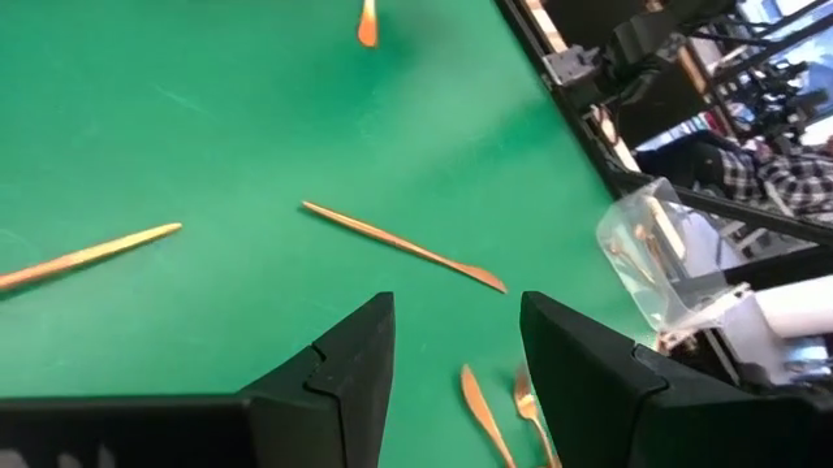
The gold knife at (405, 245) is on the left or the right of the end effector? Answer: Left
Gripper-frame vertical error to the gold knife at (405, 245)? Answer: Down by 7.2 cm
